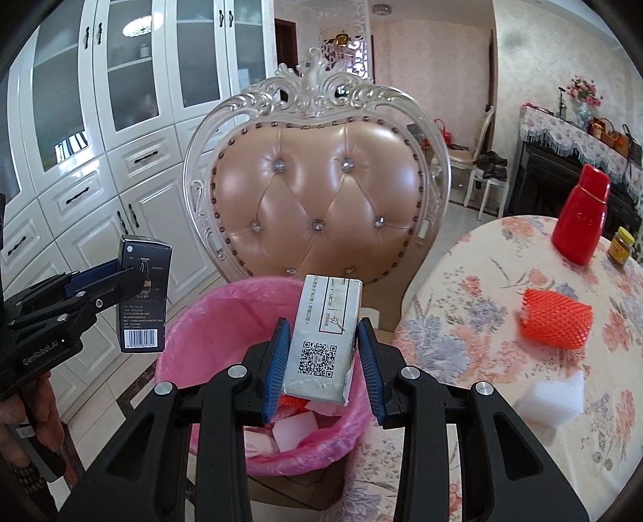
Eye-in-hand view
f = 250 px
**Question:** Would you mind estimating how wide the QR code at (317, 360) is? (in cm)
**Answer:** Approx. 1.7 centimetres

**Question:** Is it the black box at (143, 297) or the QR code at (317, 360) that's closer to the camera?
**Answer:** The QR code

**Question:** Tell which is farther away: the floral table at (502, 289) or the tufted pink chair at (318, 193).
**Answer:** The tufted pink chair

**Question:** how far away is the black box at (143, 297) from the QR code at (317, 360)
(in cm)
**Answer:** Approx. 13.0 centimetres

